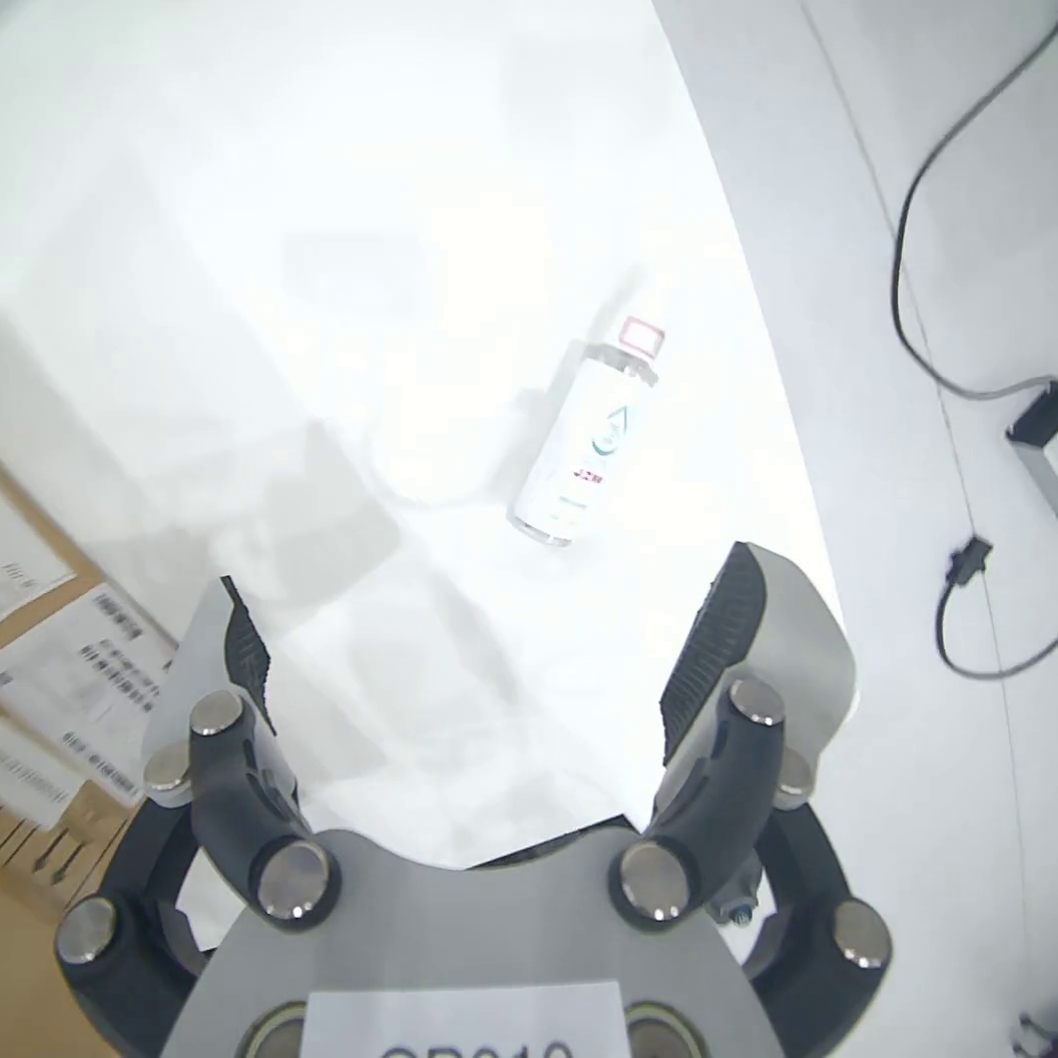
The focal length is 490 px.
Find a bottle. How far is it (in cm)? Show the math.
Location: (591, 441)
Edge pixels: (540, 541), (643, 322)
Size in the image = sqrt((643 - 540)^2 + (541 - 322)^2) = 242 px
True size ≈ 11.3 cm
Depth = focal length * true size / size in the image = 490 * 11.3 / 242 = 22.9 cm
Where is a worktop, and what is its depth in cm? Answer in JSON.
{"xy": [374, 248], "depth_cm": 23.1}
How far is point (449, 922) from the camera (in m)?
0.055
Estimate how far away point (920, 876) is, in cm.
117.1
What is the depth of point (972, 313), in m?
0.736
